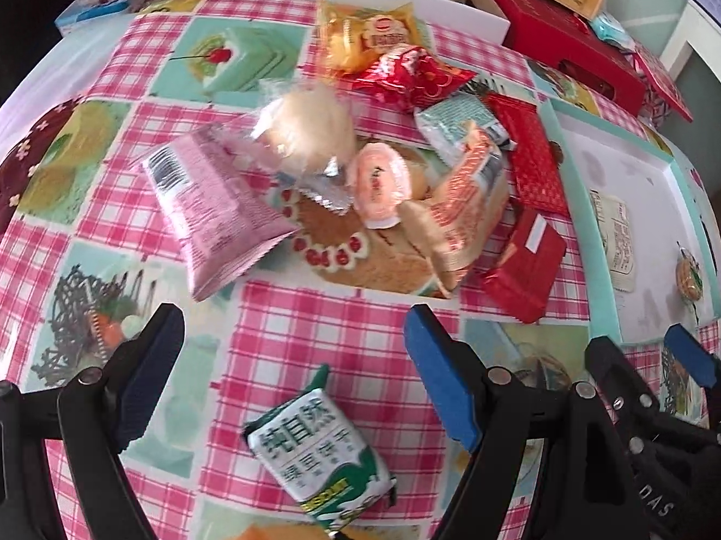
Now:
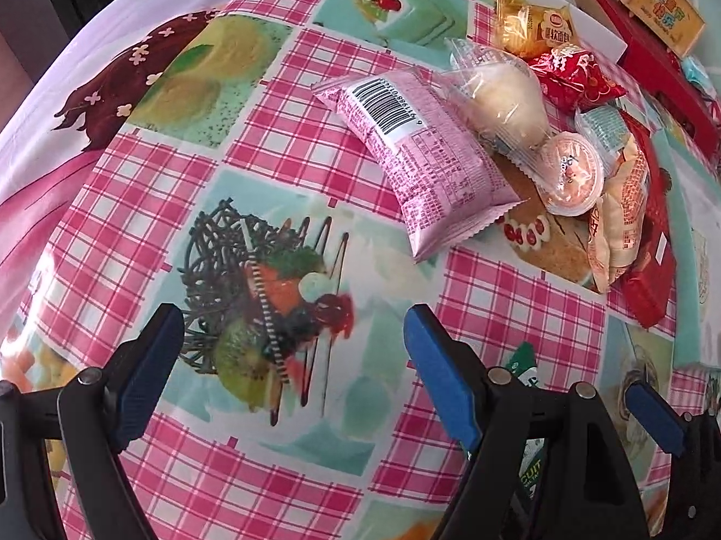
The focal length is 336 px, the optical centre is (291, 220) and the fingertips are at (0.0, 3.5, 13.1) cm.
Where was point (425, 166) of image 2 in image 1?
[187, 220]
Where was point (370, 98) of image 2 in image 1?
[157, 166]
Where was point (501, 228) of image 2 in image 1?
[301, 255]
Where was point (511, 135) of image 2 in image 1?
[294, 166]
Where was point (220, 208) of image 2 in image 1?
[72, 272]
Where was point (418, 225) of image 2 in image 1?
[191, 269]
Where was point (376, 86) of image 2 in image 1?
[162, 155]
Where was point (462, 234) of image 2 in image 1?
[235, 271]
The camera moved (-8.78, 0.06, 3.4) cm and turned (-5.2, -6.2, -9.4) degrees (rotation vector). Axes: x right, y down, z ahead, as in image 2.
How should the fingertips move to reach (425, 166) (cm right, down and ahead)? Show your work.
In image 1: (187, 220)
Lens distortion: small
Corrected for the turn = (187, 220) rotated by (5.2, 6.2, 9.4) degrees = (229, 176)
Shift in x = 229 - 425 = -196 px
Pixels from centre = 229 - 291 = -62 px
Depth = (focal length · move right - pixels from centre · move ahead) / shift = (336 · (-8.78) - (-62) · 3.4) / (-196) = (-2950.08 - (-210.8)) / (-196) = -2739.28 / (-196) = 14.0 cm
Right of the camera ≈ 6.0 cm
Down from the camera ≈ -2.4 cm
Offset = (right, down, depth) - fingertips = (6.0, -2.4, 14.0) - (0.0, 3.5, 13.1) = (6.0, -5.9, 0.9) cm
Would the fingertips close on that exact spot? no
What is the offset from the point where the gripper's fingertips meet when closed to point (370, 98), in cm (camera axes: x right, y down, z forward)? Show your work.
In image 1: (157, 166)
Lens distortion: too large to triangulate
Depth by eye ≈ 14.8 cm
Right of the camera ≈ 3.7 cm
Down from the camera ≈ -5.8 cm
Offset = (right, down, depth) - fingertips = (3.7, -5.8, 14.8) - (0.0, 3.5, 13.1) = (3.7, -9.3, 1.7) cm
Would the fingertips close on that exact spot? no
